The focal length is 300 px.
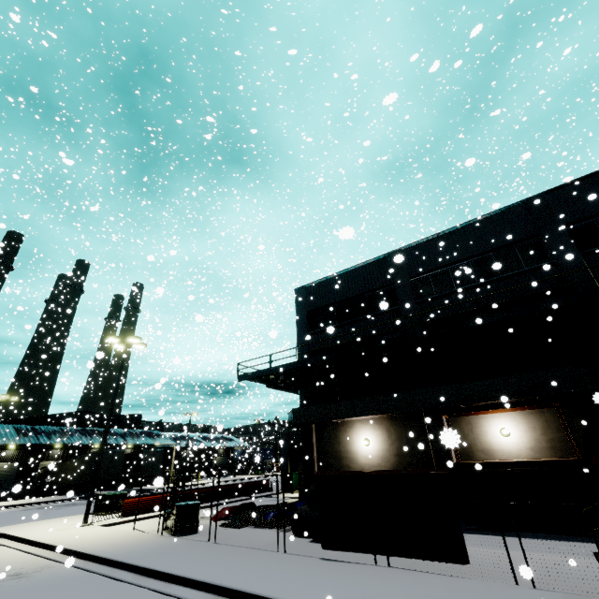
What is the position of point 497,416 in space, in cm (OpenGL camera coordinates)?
(946, -562, -1432)

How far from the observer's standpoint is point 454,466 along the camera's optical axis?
42.6 ft

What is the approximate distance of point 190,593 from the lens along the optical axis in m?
7.17

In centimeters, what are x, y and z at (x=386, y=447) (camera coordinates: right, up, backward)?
(481, -824, -1664)

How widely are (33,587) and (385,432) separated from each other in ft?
49.2

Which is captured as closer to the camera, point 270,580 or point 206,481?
point 270,580

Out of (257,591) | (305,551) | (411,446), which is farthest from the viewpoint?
(411,446)

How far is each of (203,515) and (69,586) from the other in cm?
1053

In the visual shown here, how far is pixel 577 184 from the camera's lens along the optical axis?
1591cm

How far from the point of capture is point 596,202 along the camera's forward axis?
15125 millimetres

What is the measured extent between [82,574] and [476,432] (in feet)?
53.4

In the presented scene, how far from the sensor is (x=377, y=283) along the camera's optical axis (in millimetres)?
20734

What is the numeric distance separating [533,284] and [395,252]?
40.7 feet

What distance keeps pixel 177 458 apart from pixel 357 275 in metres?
59.4

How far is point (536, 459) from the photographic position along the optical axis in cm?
1292

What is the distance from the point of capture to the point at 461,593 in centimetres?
604

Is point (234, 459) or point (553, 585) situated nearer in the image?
point (553, 585)

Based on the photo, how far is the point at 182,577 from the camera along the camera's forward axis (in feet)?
25.4

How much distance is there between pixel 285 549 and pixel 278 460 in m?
69.6

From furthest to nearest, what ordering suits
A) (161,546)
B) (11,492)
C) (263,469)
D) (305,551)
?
(263,469), (11,492), (161,546), (305,551)

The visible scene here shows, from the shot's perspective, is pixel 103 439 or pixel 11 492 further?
pixel 11 492

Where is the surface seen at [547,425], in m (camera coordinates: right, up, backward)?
(10.93, -5.56, -13.22)

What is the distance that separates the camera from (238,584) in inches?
274
